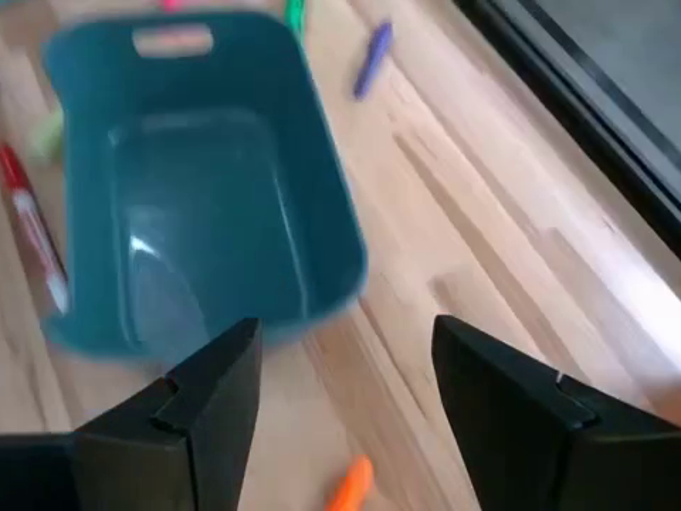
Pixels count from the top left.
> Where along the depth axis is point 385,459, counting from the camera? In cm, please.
Approximately 25.6 centimetres.
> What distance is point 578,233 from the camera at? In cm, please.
Approximately 34.5 centimetres.
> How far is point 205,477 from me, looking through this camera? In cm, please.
Approximately 6.5 centimetres.
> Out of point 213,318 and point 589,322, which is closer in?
Point 213,318.
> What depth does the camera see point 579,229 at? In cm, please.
Approximately 34.7 centimetres.
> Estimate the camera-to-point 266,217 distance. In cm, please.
Approximately 30.4 centimetres.
